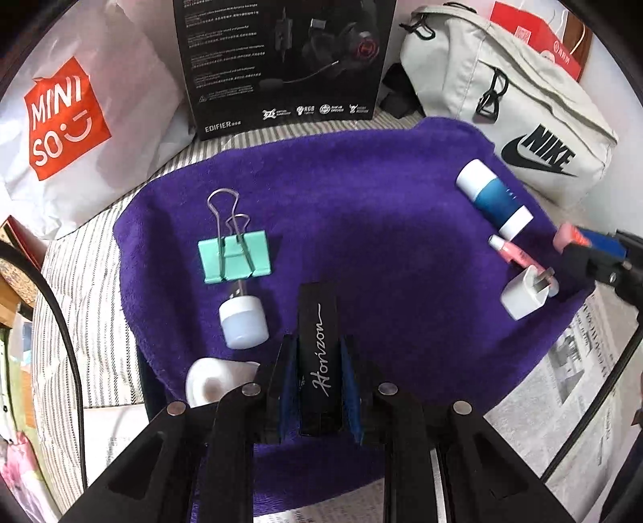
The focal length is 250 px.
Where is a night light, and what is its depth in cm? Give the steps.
Pixel: (242, 321)
Endpoints: (220, 320), (263, 308)
Size in the image = sqrt((263 - 220)**2 + (320 - 308)**2) = 45 px
Actual size ~ 2.2 cm
Distance = focal length * actual size / size in the image = 250 * 2.2 / 45 = 12.2 cm
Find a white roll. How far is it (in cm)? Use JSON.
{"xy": [212, 379], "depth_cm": 9.1}
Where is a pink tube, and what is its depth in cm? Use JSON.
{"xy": [512, 253], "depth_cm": 15.5}
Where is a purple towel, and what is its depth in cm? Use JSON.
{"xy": [362, 200], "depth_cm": 17.9}
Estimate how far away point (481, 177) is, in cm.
16.5
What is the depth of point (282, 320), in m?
0.135
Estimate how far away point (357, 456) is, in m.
0.102
